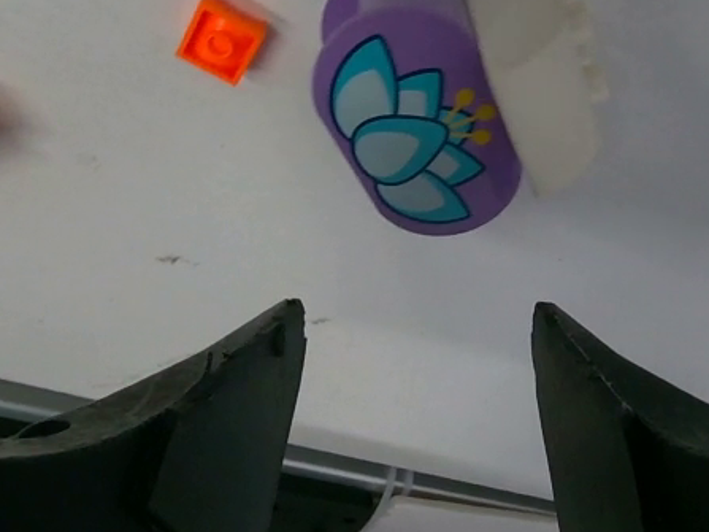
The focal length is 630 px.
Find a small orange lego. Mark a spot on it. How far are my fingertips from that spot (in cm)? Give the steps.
Where the fingertips would meet: at (414, 314), depth ≈ 14.9 cm
Small orange lego: at (222, 35), depth ≈ 14.8 cm
Ahead = object depth − fingertip depth = 14.8 − 14.9 = -0.1 cm
Right of the fingertips ≈ -4.6 cm
Down from the fingertips ≈ -6.6 cm
Total distance = √(ahead² + right² + down²) = √((-0.1)² + (-4.6)² + (-6.6)²) = 8.0 cm
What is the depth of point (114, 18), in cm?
15.1
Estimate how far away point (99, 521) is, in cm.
6.1
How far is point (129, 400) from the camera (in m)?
0.09
